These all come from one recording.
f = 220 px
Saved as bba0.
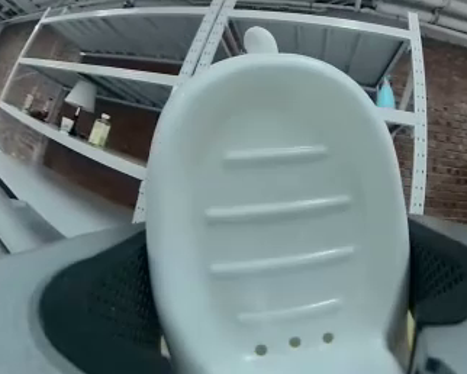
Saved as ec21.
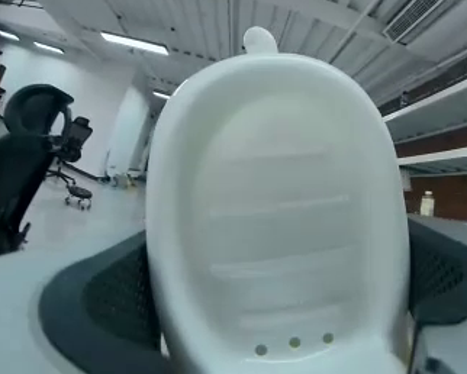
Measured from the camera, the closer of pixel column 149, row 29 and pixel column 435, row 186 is pixel column 435, row 186.
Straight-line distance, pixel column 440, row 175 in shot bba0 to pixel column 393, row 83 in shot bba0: 724 mm.
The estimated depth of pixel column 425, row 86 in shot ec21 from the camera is 1589 mm.
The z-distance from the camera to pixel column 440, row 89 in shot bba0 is 1020 mm.
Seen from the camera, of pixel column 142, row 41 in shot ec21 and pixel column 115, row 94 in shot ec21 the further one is pixel column 115, row 94 in shot ec21.
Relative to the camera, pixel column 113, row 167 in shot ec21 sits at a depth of 4939 mm.
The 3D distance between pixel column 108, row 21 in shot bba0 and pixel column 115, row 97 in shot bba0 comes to 635 mm.
